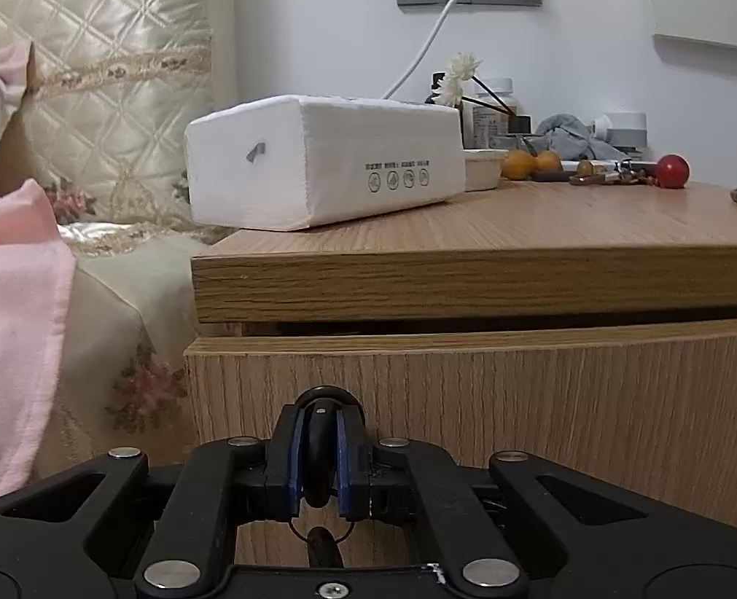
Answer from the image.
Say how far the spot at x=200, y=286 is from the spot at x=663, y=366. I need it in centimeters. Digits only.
16.3

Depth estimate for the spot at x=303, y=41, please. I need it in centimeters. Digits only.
58.5

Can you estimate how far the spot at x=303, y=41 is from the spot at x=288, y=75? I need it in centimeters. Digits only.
4.5

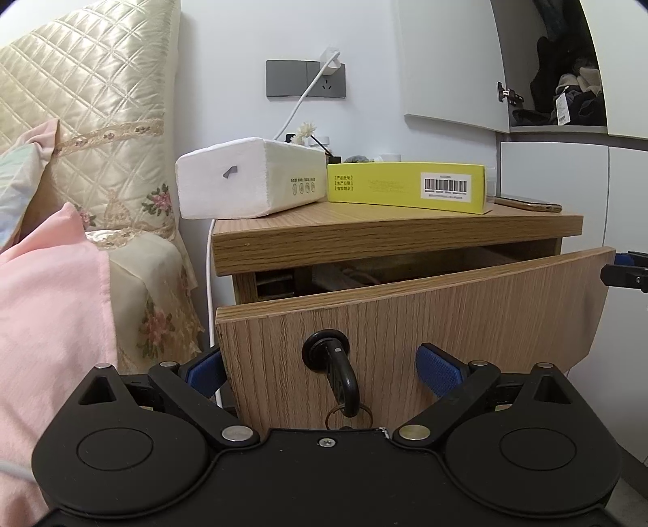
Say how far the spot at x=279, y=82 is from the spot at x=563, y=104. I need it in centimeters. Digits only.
73.3

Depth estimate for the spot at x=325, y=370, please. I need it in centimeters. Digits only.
12.7

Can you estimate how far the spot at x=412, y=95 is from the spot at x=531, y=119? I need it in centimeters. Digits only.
37.4

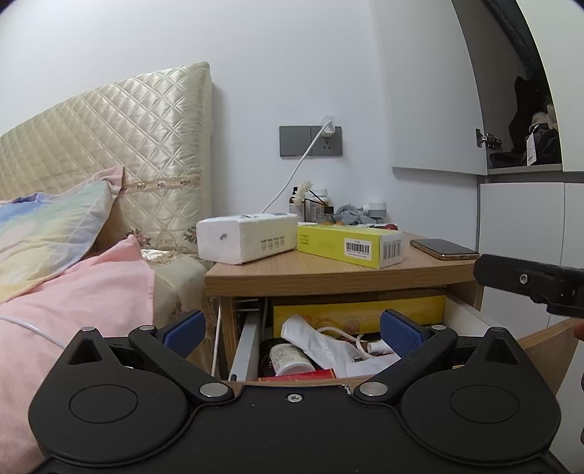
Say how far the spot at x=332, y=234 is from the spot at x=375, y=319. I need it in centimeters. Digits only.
13.8

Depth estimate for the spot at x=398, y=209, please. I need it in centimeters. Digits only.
75.6

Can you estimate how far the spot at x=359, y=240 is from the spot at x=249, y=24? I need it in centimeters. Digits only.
78.5

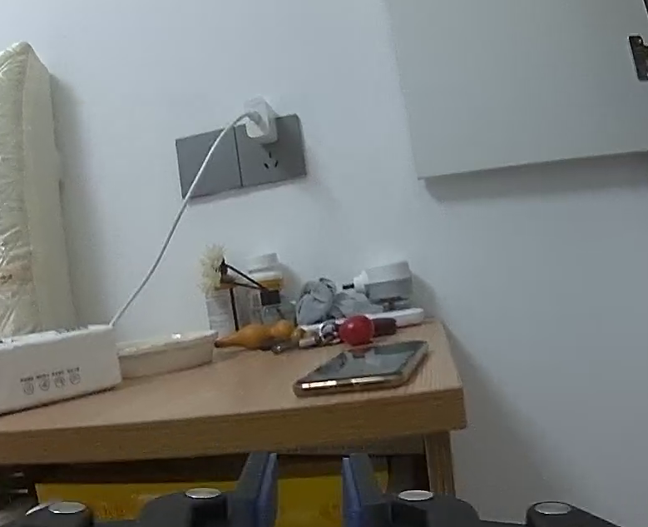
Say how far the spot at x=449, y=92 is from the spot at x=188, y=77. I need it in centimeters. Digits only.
36.0

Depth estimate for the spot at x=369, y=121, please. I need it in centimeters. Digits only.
80.7

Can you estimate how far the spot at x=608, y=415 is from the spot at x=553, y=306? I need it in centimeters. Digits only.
16.9

